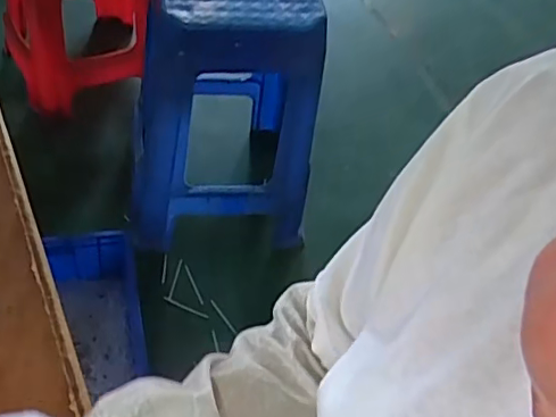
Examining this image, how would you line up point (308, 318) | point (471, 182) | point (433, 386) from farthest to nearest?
point (308, 318), point (471, 182), point (433, 386)

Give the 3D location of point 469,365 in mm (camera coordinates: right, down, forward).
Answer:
(76, 63, 259)

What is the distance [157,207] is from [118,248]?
0.154 m

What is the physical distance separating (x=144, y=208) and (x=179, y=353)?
0.357 m

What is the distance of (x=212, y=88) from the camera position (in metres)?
1.632

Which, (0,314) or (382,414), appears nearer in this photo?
(382,414)

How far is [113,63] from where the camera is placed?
64.77 inches

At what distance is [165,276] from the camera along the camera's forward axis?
141.0cm

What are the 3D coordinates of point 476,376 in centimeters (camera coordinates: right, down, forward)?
(7.8, 6.7, 25.6)

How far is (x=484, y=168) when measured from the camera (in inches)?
11.60

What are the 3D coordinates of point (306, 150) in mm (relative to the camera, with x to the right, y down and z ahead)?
(59, -124, 1477)

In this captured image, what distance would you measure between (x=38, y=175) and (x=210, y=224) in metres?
0.475

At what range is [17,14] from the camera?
155.8 cm

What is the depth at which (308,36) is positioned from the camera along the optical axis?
1.225 metres

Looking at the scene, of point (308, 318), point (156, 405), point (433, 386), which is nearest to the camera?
point (433, 386)

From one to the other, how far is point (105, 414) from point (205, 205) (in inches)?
39.91

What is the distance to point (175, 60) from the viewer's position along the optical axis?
116.2cm

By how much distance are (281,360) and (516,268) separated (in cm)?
21.2

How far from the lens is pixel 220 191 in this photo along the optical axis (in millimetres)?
1382

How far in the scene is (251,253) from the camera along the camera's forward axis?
154.6cm

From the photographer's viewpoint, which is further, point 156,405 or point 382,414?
point 156,405

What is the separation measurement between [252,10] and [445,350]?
1.028 meters
